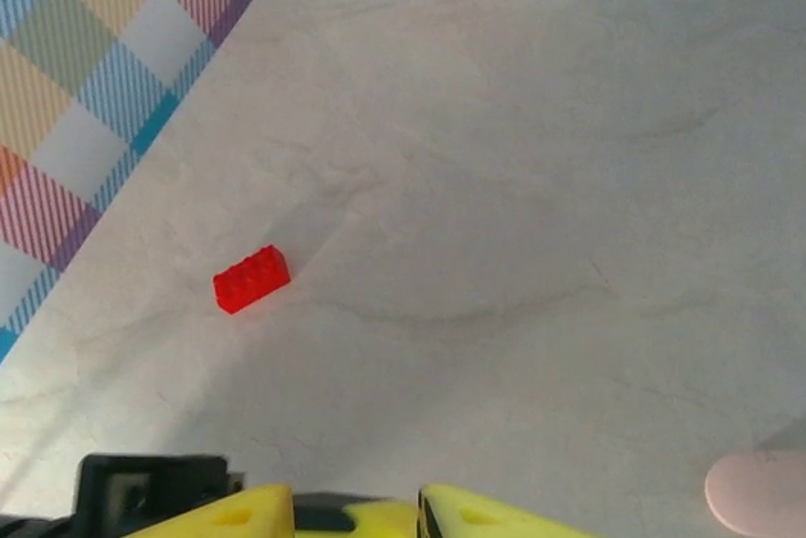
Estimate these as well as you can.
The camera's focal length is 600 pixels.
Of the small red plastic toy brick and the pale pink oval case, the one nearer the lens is the pale pink oval case.
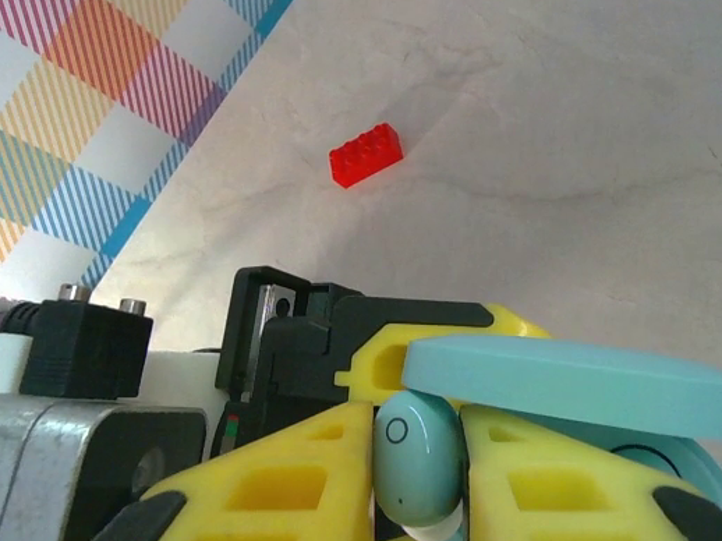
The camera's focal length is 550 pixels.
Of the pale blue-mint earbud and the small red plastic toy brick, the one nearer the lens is the pale blue-mint earbud.
